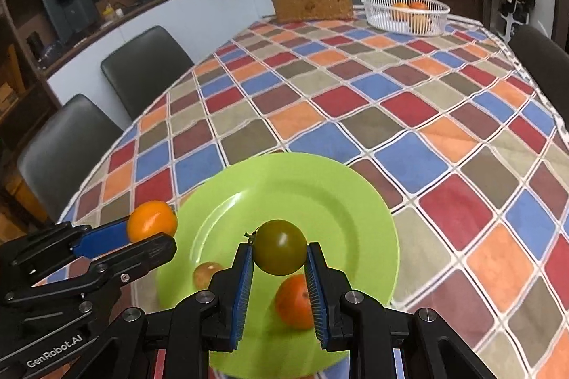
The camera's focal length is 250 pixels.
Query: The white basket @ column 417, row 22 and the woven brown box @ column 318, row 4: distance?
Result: 318 mm
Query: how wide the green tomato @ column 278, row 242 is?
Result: 26 mm
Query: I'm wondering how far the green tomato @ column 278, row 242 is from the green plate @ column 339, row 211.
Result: 124 mm
